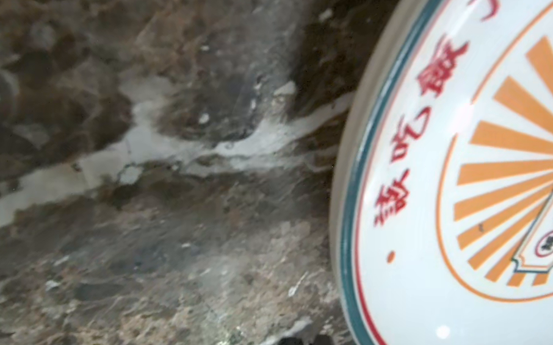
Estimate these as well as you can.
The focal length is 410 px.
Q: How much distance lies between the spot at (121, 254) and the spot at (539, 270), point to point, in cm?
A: 13.2 cm
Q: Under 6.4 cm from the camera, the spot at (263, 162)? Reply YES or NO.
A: NO
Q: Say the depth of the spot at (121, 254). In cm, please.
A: 11.3 cm
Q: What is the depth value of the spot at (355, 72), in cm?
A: 10.2 cm
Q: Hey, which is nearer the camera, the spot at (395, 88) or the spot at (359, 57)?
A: the spot at (395, 88)
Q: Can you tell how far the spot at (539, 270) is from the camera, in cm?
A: 13.7 cm
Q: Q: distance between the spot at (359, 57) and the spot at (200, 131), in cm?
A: 4.3 cm
